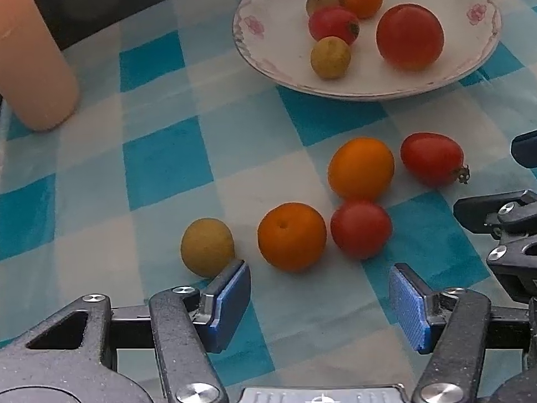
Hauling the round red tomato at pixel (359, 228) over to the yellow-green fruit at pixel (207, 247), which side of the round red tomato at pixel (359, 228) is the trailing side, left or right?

right

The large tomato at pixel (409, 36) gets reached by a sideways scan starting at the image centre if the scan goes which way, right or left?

right

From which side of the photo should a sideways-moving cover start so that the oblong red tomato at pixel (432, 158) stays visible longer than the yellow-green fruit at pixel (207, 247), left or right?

left

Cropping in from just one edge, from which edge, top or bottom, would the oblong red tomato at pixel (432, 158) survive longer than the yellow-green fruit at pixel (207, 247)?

bottom

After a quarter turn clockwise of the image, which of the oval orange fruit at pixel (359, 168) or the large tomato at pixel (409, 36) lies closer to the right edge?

the large tomato

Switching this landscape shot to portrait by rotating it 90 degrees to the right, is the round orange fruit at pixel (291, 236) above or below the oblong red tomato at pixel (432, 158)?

above

